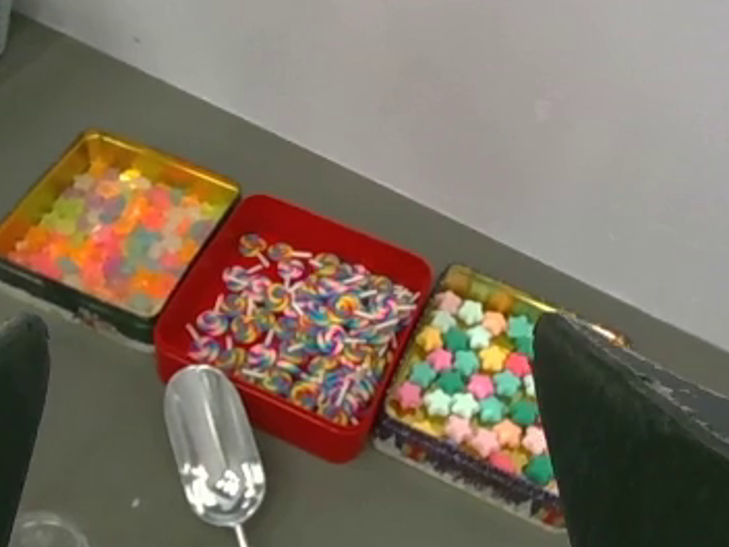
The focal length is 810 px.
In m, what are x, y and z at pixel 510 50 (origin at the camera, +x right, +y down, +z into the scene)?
(0.120, -0.184, 0.668)

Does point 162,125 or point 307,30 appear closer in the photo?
point 307,30

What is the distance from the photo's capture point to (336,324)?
2.311 ft

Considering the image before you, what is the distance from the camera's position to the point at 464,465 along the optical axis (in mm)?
624

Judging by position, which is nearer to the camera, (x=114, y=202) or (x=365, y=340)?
(x=365, y=340)

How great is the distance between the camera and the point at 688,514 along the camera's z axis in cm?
9.3

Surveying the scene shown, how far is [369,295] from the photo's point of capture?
2.369 ft

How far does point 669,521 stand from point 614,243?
0.688m

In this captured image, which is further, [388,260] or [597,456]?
[388,260]

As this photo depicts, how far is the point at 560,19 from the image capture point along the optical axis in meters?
0.630

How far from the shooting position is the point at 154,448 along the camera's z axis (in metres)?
0.634

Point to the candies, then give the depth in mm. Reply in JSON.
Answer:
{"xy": [307, 324], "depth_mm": 704}

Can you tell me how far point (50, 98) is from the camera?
2.774 ft

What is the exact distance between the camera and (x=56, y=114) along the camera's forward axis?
832 millimetres

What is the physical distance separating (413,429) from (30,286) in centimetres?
34.3

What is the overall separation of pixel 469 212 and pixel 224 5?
31.6cm

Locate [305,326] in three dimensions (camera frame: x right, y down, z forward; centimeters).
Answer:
(-5.2, 4.5, 70.3)

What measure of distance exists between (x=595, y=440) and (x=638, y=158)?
23.91 inches
